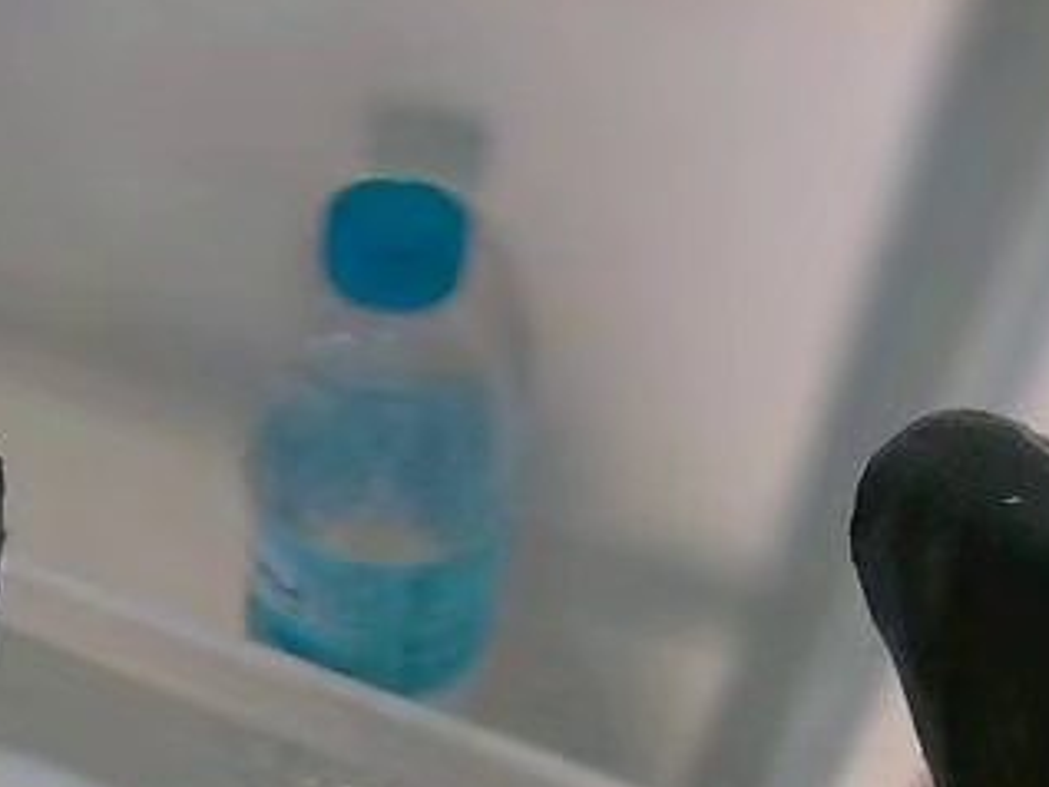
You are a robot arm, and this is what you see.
Planning a pinch grasp on the blue cap: how wide is it? -> ~2.8cm.
Find the depth of the blue cap. -> ~26.9cm.
